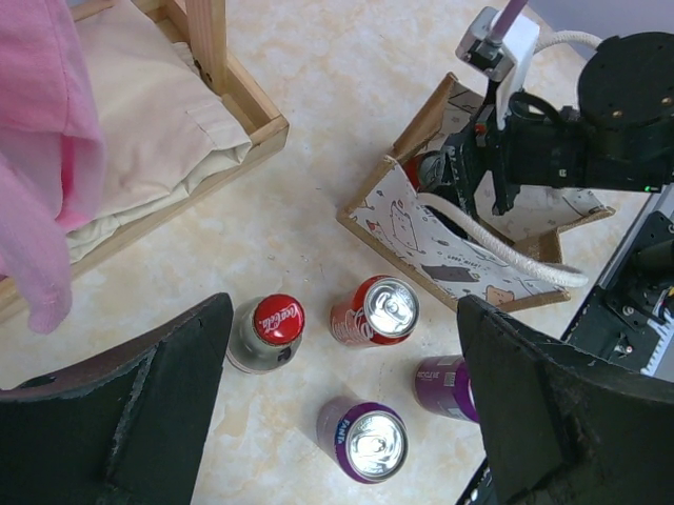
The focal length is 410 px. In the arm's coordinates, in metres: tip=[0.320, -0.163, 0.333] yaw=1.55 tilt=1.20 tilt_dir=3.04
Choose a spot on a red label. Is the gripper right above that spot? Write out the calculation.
Red label: at (279, 312)
Spot straight below the gripper: (291, 360)
Gap right in the image: about -0.022 m
Gap up in the image: about 0.009 m
Image right, in the arm's axes = (cos(yaw), sin(yaw)) = (cos(1.55), sin(1.55)) = (0.021, 1.000)
Image up, in the arm's axes = (-sin(yaw), cos(yaw)) = (-1.000, 0.021)
Move = gap right * image right + gap up * image up = -0.022 * (0.021, 1.000) + 0.009 * (-1.000, 0.021) = (-0.009, -0.022) m
Goal = tip + move = (0.320, -0.163) + (-0.009, -0.022) = (0.311, -0.185) m
Distance to move = sqrt((-0.009)^2 + (-0.022)^2) = 0.024 m
Lined up (within 0.02 m)? 0.024 >= 0.02, so no
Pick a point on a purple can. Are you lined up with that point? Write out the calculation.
Purple can: at (443, 394)
Spot straight below the gripper: (291, 360)
Gap right in the image: about 0.146 m
Gap up in the image: about -0.035 m
Image right, in the arm's axes = (cos(yaw), sin(yaw)) = (cos(1.55), sin(1.55)) = (0.021, 1.000)
Image up, in the arm's axes = (-sin(yaw), cos(yaw)) = (-1.000, 0.021)
Move = gap right * image right + gap up * image up = 0.146 * (0.021, 1.000) + (-0.035) * (-1.000, 0.021) = (0.038, 0.145) m
Goal = tip + move = (0.320, -0.163) + (0.038, 0.145) = (0.358, -0.018) m
Distance to move = sqrt(0.038^2 + 0.145^2) = 0.150 m
Lined up (within 0.02 m)? 0.150 >= 0.02, so no
